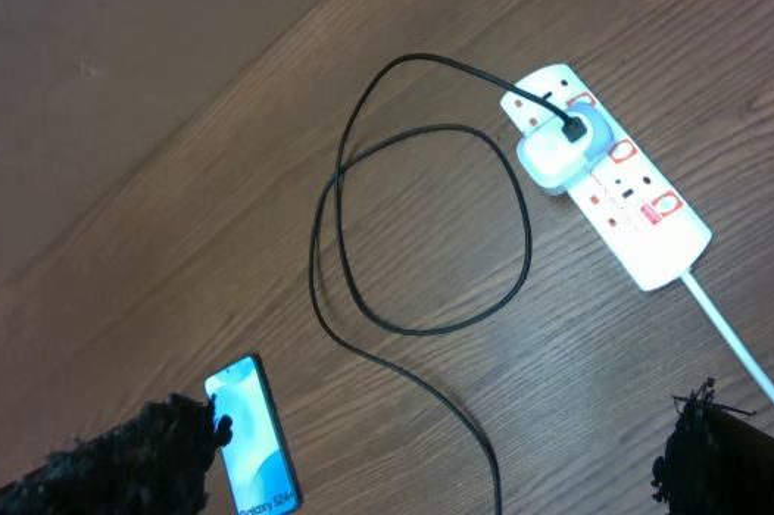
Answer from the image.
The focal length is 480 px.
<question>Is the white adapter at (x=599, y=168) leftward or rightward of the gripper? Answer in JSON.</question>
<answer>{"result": "right"}</answer>
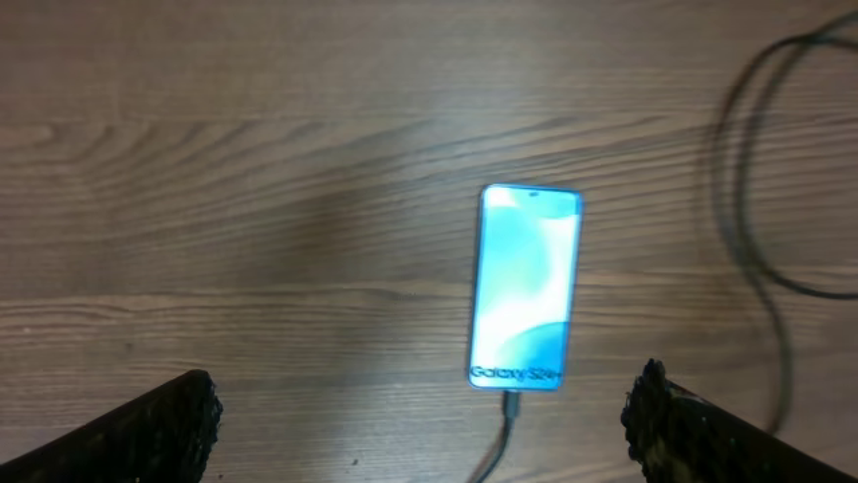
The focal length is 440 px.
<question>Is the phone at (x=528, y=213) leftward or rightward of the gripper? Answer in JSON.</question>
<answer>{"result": "right"}</answer>
